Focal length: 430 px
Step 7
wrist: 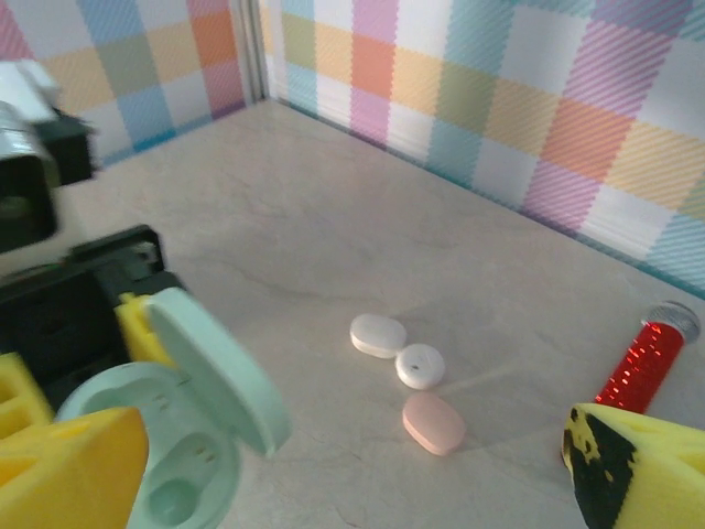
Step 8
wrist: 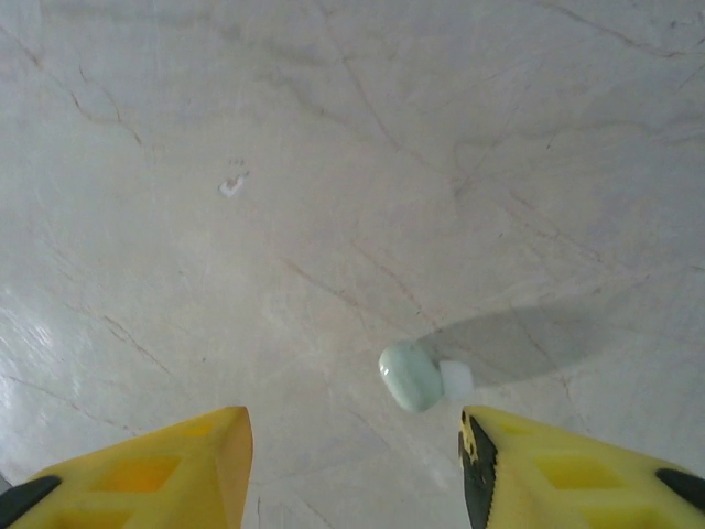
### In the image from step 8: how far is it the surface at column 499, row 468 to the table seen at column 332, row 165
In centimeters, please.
9.6 cm

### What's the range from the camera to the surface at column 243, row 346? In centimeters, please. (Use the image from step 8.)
14.9 cm

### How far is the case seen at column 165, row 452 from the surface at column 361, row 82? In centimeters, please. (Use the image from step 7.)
72.6 cm

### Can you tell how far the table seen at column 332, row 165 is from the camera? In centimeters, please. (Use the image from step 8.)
13.5 cm

